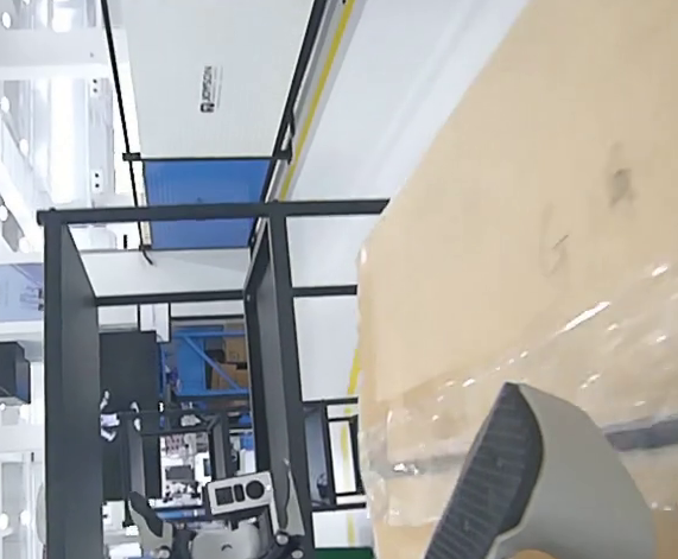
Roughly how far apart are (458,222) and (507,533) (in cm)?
13.9

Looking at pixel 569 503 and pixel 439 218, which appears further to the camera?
pixel 439 218

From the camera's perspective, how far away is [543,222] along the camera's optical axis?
16.5cm

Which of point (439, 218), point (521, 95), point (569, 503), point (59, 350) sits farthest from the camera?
point (59, 350)

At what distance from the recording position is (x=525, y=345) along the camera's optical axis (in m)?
0.17

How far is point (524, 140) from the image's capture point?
0.567ft

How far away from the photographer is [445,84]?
2.03m

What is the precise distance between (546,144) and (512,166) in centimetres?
1.6

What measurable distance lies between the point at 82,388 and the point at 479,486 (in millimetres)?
884

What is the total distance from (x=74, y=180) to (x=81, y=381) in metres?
4.90

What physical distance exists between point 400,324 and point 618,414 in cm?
12.7

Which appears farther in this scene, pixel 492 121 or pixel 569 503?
pixel 492 121

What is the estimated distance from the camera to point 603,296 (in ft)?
0.47

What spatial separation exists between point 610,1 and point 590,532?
0.374 ft

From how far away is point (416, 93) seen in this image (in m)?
2.24

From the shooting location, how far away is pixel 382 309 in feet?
0.92

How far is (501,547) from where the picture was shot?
0.259ft

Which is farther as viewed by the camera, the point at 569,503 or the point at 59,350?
the point at 59,350

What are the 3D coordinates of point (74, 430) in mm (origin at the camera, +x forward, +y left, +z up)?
(772, 388, -228)

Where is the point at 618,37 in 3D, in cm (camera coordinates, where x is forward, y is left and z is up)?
(14.0, -5.8, 5.0)

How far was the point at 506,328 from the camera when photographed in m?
0.18

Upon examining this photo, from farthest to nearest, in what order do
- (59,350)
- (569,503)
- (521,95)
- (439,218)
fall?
(59,350) > (439,218) > (521,95) > (569,503)

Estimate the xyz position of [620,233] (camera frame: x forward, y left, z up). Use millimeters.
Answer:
(139, -59, 8)
